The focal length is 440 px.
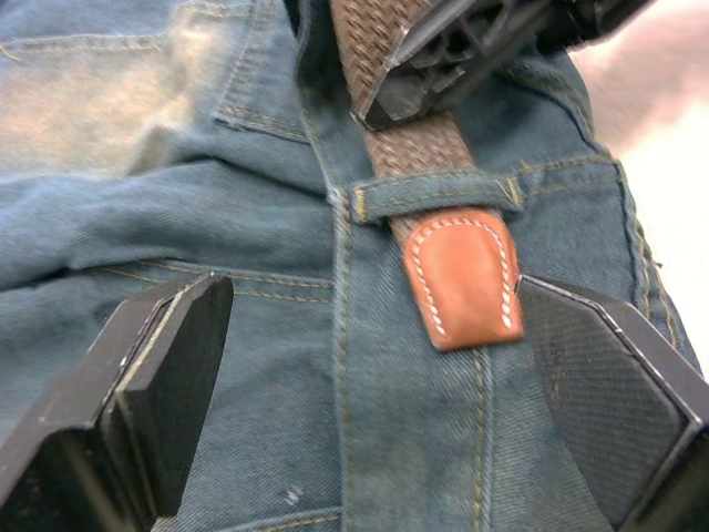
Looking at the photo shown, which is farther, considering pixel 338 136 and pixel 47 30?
pixel 47 30

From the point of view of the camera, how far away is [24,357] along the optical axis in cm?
15.4

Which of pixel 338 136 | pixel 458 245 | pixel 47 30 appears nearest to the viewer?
pixel 458 245

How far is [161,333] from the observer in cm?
6.9

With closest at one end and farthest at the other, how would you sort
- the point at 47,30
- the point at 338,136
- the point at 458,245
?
the point at 458,245 < the point at 338,136 < the point at 47,30

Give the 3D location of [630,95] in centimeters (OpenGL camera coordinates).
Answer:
(12.0, 7.4, -18.6)

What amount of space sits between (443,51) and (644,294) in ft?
0.306

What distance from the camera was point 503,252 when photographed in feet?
0.398

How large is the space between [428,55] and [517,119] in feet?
0.157

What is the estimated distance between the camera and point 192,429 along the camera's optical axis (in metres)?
0.076

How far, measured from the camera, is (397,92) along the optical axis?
0.437ft

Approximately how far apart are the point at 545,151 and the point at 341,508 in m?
0.129

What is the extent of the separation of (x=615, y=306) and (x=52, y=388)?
0.088 meters

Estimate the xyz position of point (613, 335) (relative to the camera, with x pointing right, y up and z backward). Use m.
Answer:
(0.041, -0.011, -0.069)

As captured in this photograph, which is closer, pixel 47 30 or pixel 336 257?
pixel 336 257

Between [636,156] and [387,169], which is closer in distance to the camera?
[387,169]

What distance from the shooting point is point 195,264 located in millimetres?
153

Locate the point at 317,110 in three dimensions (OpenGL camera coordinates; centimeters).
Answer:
(-1.4, 5.9, -16.5)

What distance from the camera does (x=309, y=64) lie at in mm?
160

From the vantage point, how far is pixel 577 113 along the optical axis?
154 mm

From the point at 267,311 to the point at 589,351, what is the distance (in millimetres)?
98

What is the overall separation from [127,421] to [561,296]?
7.7 cm

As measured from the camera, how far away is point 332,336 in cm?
13.3
